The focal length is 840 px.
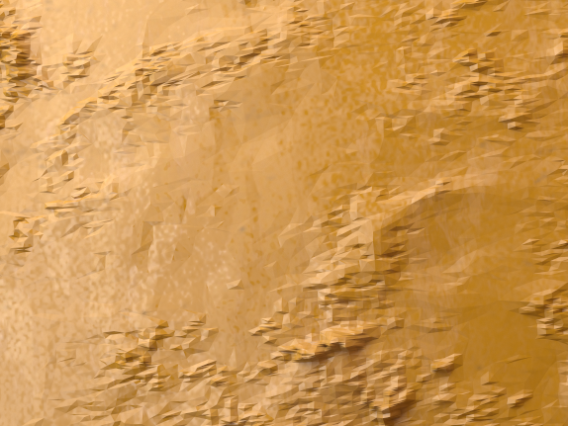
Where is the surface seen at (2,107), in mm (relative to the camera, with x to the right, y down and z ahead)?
(-327, -129, 1194)

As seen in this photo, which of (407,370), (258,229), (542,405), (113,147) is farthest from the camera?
(113,147)

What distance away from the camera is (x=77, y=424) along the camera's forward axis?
1143 millimetres

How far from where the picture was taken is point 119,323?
1124 millimetres

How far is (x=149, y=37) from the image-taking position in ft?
3.69

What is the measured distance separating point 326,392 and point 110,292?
296mm

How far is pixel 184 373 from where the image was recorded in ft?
3.58

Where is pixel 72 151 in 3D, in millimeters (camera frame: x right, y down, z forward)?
(-243, -74, 1159)

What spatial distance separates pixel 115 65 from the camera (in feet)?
3.75

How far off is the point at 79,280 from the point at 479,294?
49cm

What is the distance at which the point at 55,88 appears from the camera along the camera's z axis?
3.84 ft

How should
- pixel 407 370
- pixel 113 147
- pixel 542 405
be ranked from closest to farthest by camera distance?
pixel 542 405, pixel 407 370, pixel 113 147

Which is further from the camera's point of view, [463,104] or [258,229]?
[258,229]

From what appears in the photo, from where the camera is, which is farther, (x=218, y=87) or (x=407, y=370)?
(x=218, y=87)

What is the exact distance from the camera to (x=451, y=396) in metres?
0.96

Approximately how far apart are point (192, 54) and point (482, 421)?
562 mm

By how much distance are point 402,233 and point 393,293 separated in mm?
70

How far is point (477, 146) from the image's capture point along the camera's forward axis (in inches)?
37.9

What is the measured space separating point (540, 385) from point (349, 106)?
40 centimetres

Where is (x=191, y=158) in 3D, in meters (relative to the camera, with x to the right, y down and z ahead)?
(-0.10, -0.07, 1.10)

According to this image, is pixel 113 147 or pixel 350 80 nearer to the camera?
pixel 350 80

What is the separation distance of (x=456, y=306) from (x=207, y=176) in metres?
0.34

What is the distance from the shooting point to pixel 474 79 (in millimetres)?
963
